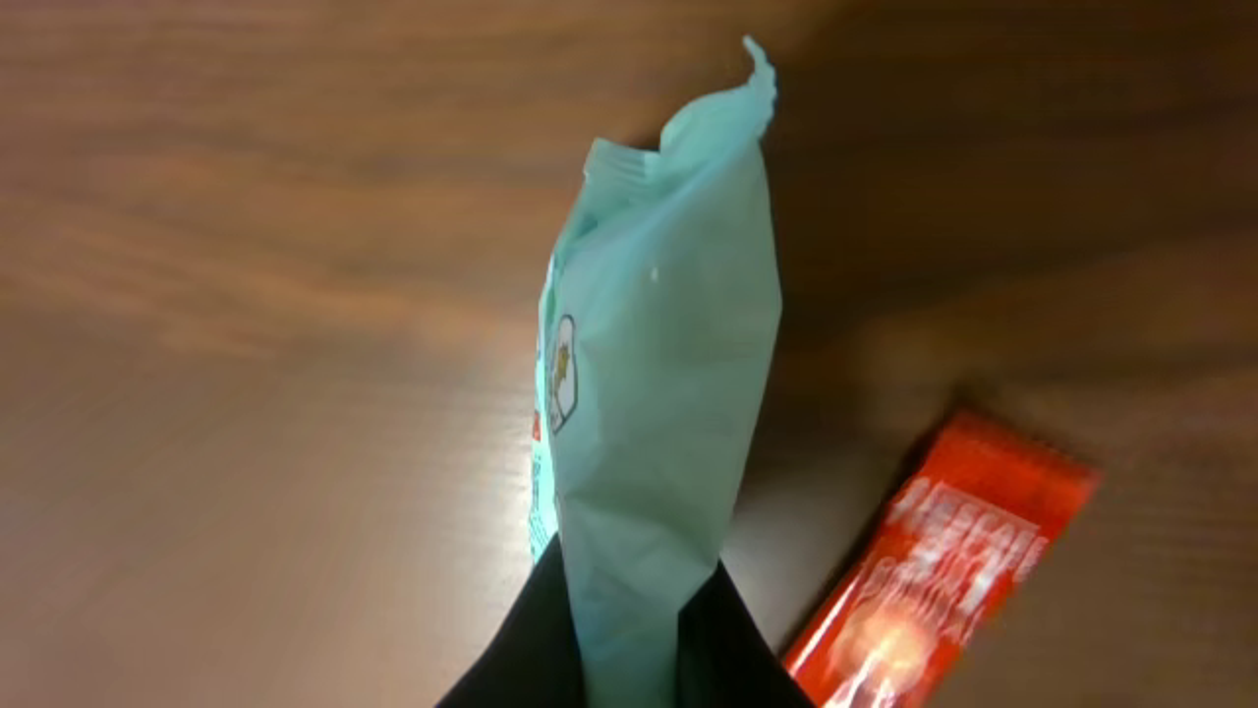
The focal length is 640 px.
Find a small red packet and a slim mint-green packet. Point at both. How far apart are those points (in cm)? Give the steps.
Small red packet: at (975, 514), depth ≈ 13.3 cm
Slim mint-green packet: at (643, 443), depth ≈ 6.8 cm
Difference in the image plane ≈ 7.6 cm
Depth difference = 13.3 - 6.8 = 6.5 cm
Total distance = √(difference in the image plane² + depth difference²) = √(7.6² + 6.5²) = 10.0 cm
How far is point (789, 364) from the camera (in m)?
0.14
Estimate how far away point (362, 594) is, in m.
0.19
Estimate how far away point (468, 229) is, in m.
0.15
